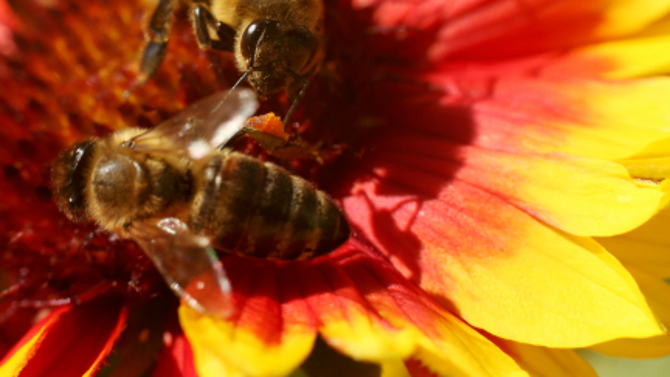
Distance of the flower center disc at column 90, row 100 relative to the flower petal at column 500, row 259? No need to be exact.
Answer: around 0.02 m
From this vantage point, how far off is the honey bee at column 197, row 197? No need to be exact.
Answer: around 0.06 m
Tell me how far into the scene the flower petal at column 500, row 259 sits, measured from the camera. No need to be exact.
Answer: around 0.06 m
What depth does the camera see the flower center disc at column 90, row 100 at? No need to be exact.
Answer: around 0.07 m
